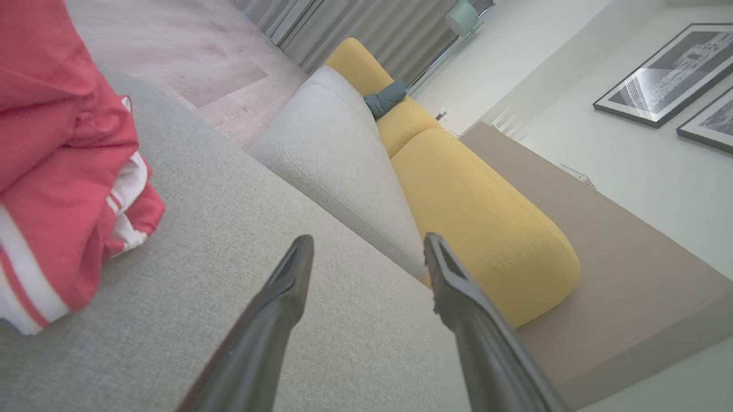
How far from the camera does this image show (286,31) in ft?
10.080

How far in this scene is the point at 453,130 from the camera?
202.8 centimetres

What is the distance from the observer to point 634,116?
4.245ft

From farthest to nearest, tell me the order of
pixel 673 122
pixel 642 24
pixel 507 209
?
pixel 642 24
pixel 673 122
pixel 507 209

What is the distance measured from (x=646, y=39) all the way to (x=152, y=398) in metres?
2.529

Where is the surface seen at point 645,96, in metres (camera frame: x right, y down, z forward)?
(1.373, -0.602, 1.305)

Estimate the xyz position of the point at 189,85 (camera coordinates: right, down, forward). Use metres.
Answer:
(-0.748, -0.563, 1.158)

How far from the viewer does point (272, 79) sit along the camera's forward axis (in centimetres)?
212.8

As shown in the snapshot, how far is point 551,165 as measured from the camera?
1.184 metres

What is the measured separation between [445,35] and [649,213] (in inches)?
123.33

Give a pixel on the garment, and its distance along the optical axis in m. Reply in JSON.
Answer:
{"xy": [62, 166], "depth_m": 0.136}

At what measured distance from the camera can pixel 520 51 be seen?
2004 mm

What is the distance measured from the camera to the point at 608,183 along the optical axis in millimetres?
1223

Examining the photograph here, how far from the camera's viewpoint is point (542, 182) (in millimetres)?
1168

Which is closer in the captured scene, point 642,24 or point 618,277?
point 618,277

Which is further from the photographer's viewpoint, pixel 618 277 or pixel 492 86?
pixel 492 86

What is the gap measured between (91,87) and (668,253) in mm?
1112

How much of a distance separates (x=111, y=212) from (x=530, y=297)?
0.901 metres
